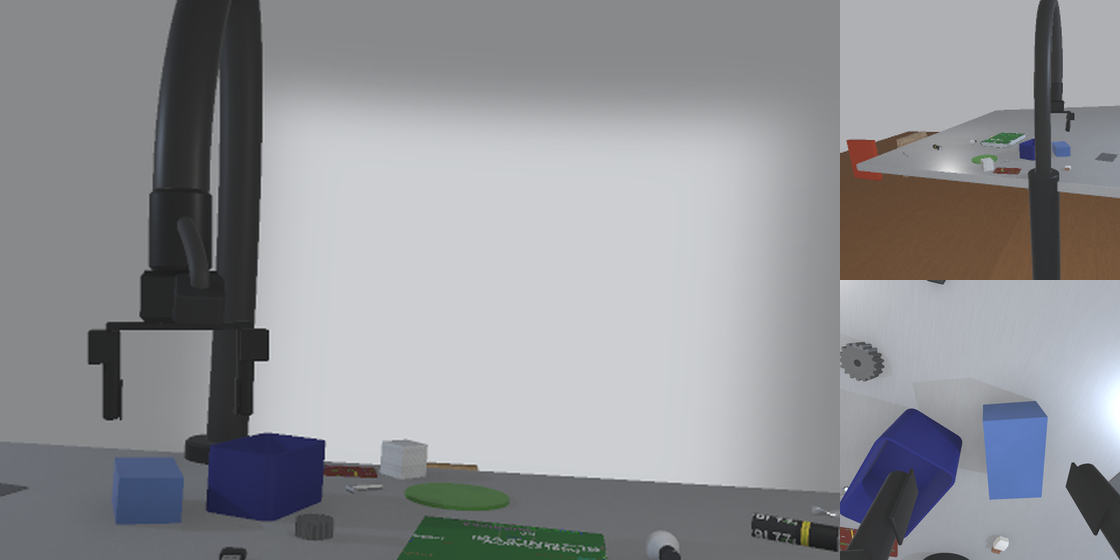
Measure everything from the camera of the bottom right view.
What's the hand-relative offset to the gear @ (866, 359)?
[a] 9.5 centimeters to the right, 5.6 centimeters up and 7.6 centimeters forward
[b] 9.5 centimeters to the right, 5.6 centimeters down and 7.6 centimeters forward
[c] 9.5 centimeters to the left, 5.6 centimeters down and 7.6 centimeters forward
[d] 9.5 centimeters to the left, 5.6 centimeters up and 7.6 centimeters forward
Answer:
d
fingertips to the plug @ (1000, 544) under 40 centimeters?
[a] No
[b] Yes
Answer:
b
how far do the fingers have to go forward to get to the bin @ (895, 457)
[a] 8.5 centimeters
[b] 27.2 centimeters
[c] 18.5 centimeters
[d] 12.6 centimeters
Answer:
a
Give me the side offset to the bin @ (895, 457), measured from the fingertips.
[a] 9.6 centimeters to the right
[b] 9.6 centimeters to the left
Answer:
b
